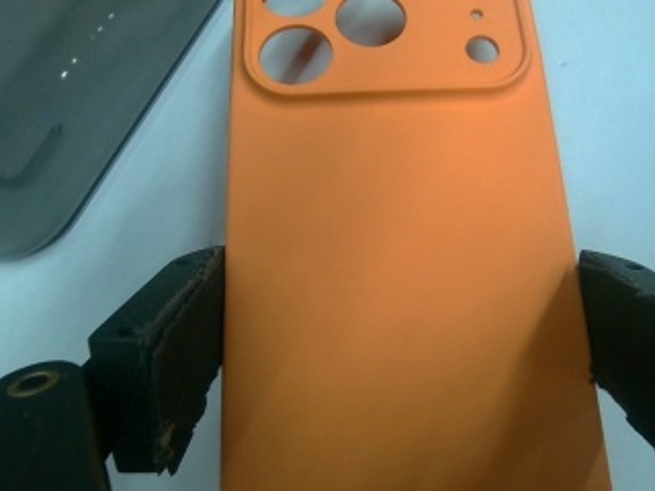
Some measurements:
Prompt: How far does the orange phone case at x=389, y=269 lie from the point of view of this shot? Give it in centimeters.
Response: The camera is 8.3 cm from the orange phone case at x=389, y=269.

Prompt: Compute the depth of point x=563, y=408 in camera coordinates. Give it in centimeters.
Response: 7.5 cm or so.

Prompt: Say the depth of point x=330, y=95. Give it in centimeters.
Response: Roughly 9.0 cm from the viewpoint.

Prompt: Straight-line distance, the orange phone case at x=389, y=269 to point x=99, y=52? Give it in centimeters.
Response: Estimated: 11.6 cm.

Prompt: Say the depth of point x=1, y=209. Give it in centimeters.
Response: That's 13.0 cm.

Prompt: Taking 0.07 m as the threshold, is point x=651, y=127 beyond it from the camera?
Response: yes

